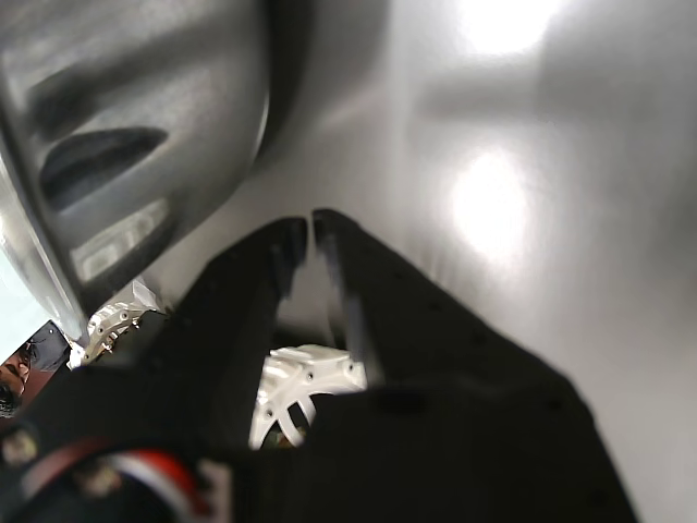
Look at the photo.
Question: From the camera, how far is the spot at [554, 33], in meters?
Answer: About 0.097 m.

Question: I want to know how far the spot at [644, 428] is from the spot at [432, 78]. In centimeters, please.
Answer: It comes to 15.3 cm.

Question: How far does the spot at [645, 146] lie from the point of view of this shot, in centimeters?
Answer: Around 9.7 cm.

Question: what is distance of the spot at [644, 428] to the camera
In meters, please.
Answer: About 0.142 m from the camera.

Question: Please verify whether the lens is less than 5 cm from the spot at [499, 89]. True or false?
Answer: False

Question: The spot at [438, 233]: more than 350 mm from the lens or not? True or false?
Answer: False

